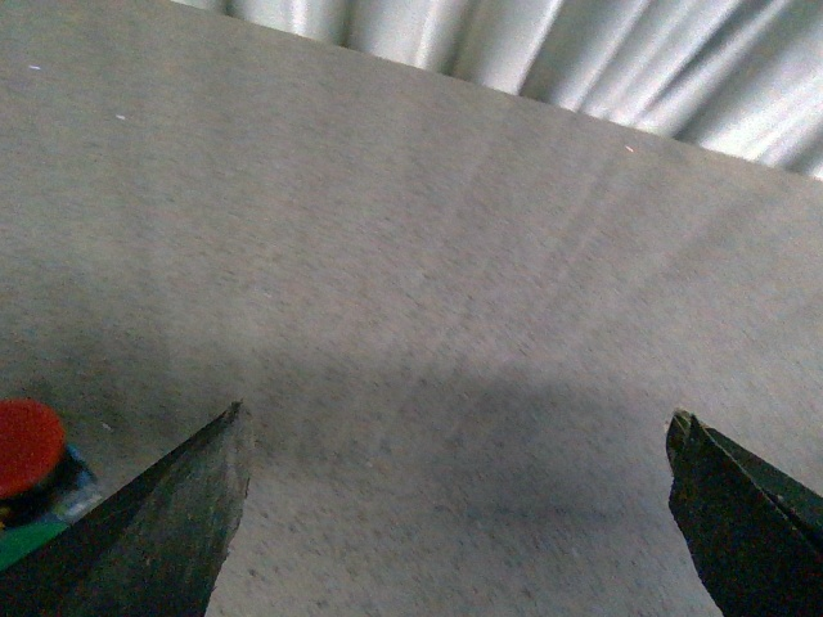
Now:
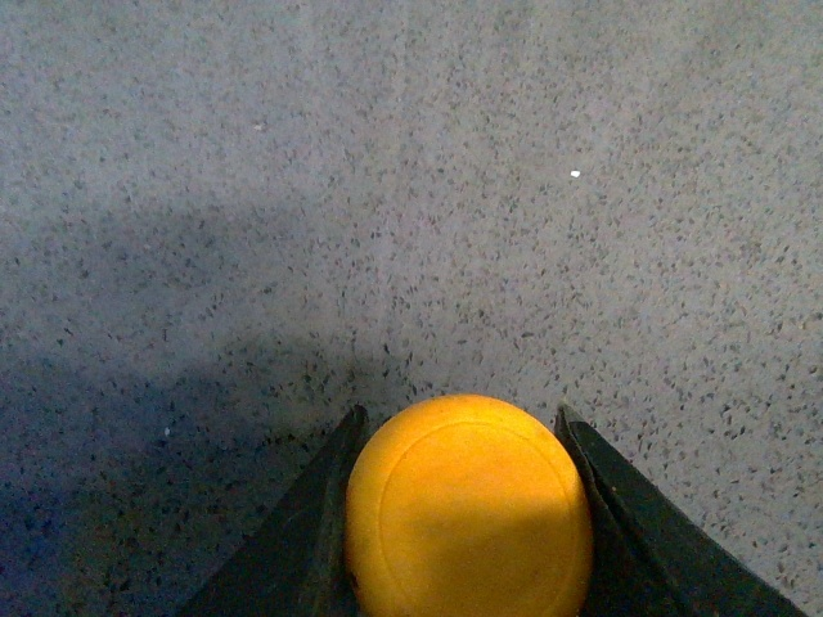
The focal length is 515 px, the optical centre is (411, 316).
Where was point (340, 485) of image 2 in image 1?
on the gripper
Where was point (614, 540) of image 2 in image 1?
on the gripper
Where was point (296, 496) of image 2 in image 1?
on the gripper
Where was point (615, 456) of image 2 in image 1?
on the gripper
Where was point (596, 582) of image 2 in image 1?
on the gripper
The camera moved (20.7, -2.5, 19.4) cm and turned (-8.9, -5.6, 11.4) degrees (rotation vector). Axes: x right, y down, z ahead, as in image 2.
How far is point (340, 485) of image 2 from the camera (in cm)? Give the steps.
Match in image 1: it moves with the camera, so can't triangulate
Estimated depth ~ 7.6 cm
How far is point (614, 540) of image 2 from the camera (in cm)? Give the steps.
Match in image 1: it moves with the camera, so can't triangulate
Estimated depth ~ 7.2 cm
